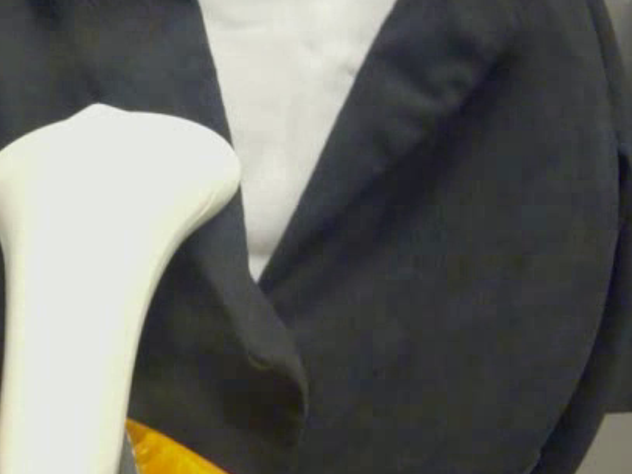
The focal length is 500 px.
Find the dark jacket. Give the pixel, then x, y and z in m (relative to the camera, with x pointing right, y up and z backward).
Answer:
[423, 187], at (0.050, 0.024, -0.221)

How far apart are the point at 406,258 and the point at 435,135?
0.201 feet

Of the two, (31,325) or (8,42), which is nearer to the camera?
(31,325)

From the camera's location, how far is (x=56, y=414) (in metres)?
0.100

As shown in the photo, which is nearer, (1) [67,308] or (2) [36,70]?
(1) [67,308]

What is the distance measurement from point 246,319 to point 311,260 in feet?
0.135

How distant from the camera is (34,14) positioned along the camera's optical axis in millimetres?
189

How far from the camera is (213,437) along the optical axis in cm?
22.5

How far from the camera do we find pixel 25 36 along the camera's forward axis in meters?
0.189

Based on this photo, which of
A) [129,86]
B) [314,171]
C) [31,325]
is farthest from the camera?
[314,171]

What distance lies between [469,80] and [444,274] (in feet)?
0.317

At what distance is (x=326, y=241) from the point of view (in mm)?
219

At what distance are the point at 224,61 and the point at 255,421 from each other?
0.190 meters

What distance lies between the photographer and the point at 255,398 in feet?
0.722

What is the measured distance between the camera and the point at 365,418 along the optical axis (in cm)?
23.5

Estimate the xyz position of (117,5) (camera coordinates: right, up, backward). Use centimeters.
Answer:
(-7.6, 11.8, -18.6)

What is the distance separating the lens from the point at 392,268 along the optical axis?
22.6cm

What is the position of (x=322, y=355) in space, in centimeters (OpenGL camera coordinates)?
(0.6, -6.0, -22.6)

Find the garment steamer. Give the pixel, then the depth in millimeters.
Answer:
[73, 342], 111 millimeters
